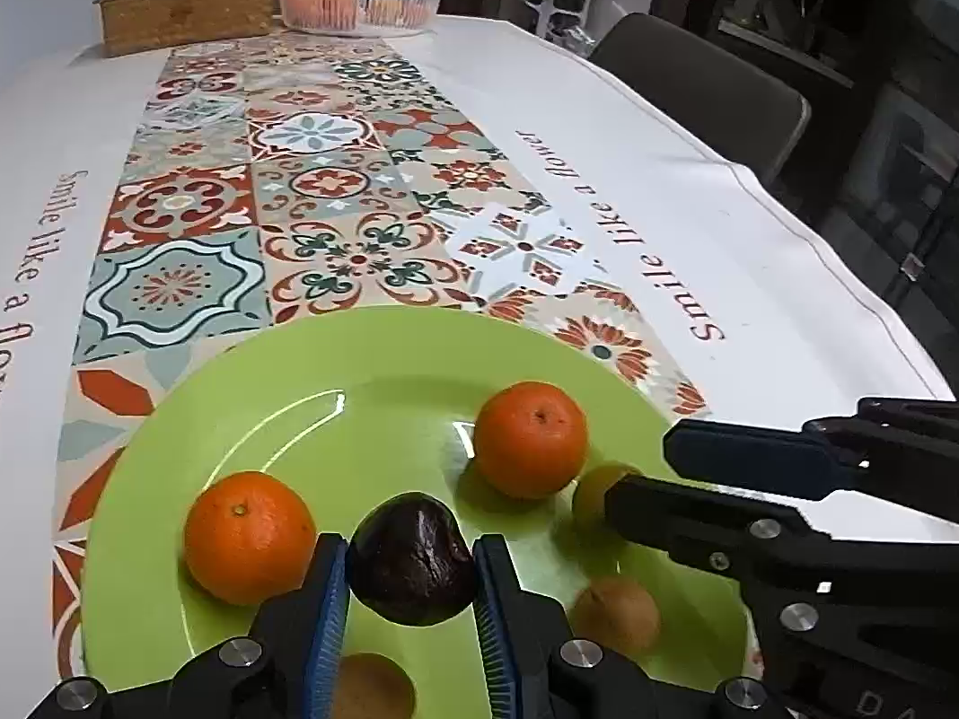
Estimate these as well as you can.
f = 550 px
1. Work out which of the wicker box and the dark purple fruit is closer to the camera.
Pretty sure it's the dark purple fruit.
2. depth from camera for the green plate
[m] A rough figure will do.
Its depth is about 0.20 metres.
